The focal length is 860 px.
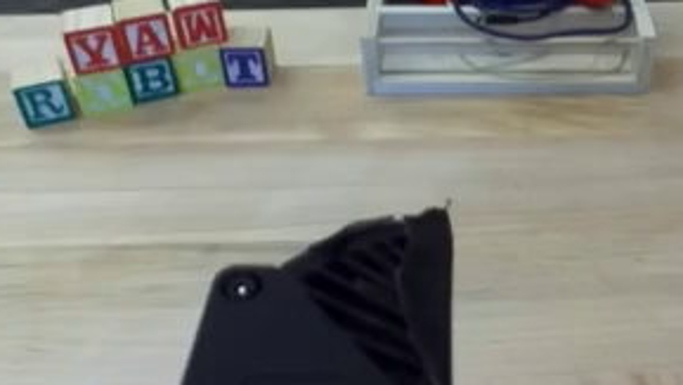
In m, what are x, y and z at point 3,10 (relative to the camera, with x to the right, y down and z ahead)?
(-0.990, -0.543, 2.695)

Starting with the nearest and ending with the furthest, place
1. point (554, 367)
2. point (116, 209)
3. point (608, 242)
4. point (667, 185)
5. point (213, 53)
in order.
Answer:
1. point (554, 367)
2. point (608, 242)
3. point (667, 185)
4. point (116, 209)
5. point (213, 53)

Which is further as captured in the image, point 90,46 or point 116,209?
point 90,46

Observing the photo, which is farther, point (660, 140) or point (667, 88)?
point (667, 88)

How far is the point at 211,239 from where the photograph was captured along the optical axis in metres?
0.462

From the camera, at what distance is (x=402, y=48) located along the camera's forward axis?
556 millimetres

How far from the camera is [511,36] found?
20.39 inches

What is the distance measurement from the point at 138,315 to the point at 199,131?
0.156 m

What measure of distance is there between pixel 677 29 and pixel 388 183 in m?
0.266

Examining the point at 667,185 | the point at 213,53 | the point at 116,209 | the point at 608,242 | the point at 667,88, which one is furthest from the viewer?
the point at 213,53

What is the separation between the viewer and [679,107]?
51.5cm

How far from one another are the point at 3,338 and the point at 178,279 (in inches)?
3.15

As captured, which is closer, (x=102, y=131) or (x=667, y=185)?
(x=667, y=185)

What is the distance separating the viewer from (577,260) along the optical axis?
0.419 metres

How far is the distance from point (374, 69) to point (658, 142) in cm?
18.3

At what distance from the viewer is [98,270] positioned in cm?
45.0

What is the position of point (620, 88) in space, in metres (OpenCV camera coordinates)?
(0.178, -0.066, 0.529)

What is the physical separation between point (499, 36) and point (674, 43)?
0.484 ft

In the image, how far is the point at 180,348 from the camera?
403 millimetres

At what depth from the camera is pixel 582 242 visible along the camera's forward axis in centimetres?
42.9

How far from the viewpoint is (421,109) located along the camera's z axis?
54.0 cm

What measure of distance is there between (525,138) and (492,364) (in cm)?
17.5

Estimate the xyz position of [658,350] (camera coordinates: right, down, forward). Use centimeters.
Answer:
(14.0, 7.0, 36.9)
